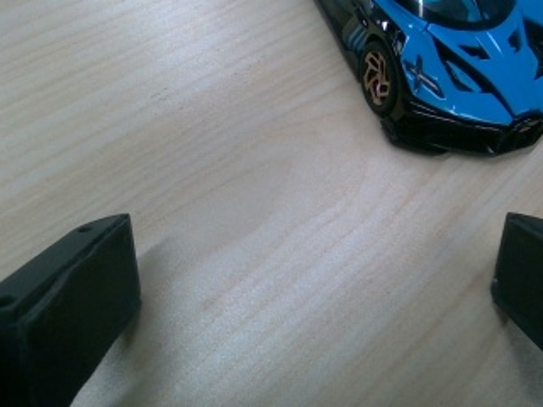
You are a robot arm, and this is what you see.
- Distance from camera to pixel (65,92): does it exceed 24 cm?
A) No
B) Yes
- A)
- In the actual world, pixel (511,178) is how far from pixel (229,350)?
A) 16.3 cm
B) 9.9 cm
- B)
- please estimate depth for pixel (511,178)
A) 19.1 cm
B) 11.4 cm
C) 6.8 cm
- B)
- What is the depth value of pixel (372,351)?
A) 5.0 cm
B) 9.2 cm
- B)
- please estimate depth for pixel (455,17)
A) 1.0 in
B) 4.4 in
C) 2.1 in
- B)
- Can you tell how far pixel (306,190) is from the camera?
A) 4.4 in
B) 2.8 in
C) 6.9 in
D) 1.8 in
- A)
